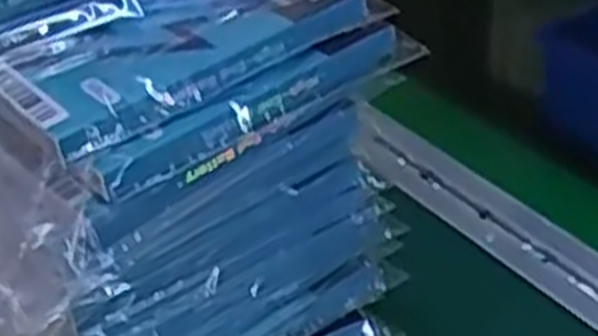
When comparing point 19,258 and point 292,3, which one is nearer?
point 19,258

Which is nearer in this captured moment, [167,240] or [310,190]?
[167,240]

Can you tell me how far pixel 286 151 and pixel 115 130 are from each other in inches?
2.97

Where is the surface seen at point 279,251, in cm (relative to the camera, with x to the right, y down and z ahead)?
(-0.8, 3.3, 40.6)

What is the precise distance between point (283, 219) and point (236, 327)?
4.8cm

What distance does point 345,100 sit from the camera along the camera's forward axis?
15.25 inches

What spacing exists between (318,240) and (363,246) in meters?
0.026

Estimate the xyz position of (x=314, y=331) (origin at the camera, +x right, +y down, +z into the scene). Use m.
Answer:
(0.006, 0.070, 0.435)

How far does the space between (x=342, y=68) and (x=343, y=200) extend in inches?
2.49

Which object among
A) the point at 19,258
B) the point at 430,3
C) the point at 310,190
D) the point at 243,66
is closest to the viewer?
the point at 19,258

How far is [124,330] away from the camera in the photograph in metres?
0.370

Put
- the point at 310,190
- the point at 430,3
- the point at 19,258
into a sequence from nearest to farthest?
the point at 19,258, the point at 310,190, the point at 430,3

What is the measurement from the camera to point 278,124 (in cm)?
36.9

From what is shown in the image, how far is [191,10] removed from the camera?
0.378m

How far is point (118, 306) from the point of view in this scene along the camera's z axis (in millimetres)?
359

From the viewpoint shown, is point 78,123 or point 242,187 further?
point 242,187

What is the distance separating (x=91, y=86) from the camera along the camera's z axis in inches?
13.30

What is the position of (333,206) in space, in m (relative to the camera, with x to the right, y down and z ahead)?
(0.014, 0.015, 0.414)

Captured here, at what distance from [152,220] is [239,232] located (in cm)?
4.9

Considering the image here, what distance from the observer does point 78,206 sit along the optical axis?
1.103 feet

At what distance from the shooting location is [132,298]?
1.187 ft

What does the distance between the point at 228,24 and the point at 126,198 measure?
7.6 centimetres

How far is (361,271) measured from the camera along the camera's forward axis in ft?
1.444
